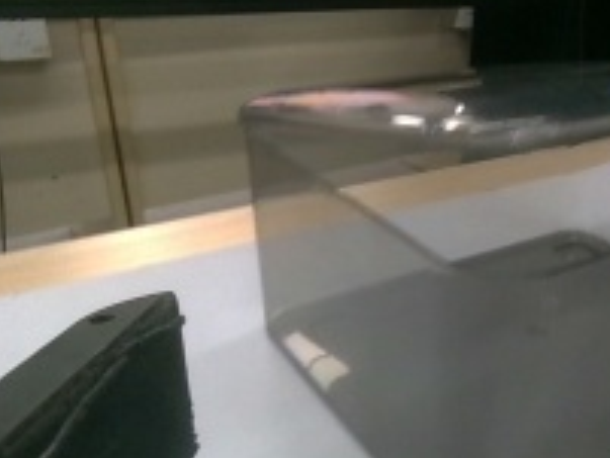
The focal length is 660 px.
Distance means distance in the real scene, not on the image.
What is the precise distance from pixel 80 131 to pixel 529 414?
53.75 inches

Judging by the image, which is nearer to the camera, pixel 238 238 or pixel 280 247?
pixel 280 247

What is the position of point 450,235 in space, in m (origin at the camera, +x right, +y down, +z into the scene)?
(0.087, 0.003, 0.387)

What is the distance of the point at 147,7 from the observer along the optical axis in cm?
105.1

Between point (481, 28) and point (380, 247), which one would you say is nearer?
point (380, 247)

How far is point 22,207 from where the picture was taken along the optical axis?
1422 mm

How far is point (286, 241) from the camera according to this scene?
0.869 feet

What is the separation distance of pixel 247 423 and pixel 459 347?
4.53 inches

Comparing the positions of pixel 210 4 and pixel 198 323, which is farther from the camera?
pixel 210 4

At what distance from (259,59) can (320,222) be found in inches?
54.57

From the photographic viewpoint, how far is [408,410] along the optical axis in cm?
20.6

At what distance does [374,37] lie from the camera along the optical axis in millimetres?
1670

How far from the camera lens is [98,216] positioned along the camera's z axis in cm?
151.5

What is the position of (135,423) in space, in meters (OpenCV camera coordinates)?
(-0.019, 0.023, 0.080)

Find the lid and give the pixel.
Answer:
[511, 101]

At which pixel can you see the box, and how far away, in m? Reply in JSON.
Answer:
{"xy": [541, 307], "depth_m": 0.166}

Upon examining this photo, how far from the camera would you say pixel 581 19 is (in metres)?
1.343

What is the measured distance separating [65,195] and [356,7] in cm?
70.8

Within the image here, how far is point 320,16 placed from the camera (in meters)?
1.584
